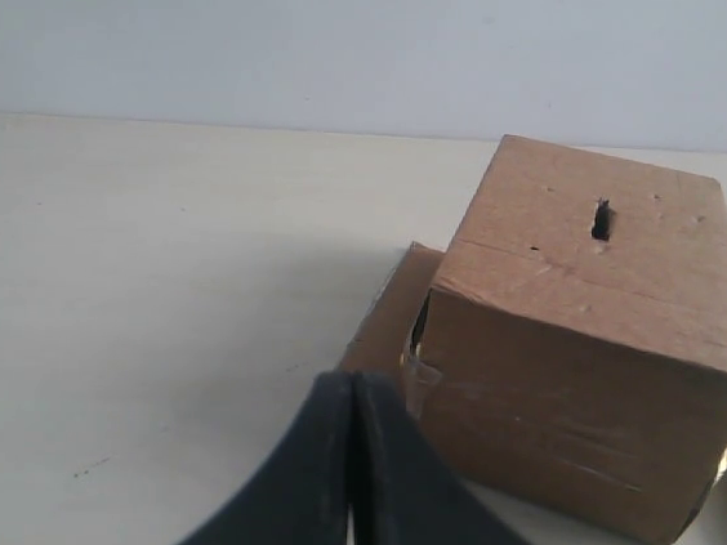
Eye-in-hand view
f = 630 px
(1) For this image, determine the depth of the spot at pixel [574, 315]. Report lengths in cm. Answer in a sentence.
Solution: From the viewpoint of this photo, the spot at pixel [574, 315] is 27.0 cm away.
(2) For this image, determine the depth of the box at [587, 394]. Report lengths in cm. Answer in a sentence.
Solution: From the viewpoint of this photo, the box at [587, 394] is 27.3 cm away.
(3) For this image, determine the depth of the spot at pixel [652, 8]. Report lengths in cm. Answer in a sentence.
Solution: From the viewpoint of this photo, the spot at pixel [652, 8] is 58.5 cm away.
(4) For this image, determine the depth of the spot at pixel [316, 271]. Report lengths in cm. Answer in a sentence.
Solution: From the viewpoint of this photo, the spot at pixel [316, 271] is 45.8 cm away.
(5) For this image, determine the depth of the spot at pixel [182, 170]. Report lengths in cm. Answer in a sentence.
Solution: From the viewpoint of this photo, the spot at pixel [182, 170] is 56.8 cm away.
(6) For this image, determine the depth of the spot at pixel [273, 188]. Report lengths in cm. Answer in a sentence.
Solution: From the viewpoint of this photo, the spot at pixel [273, 188] is 55.2 cm away.
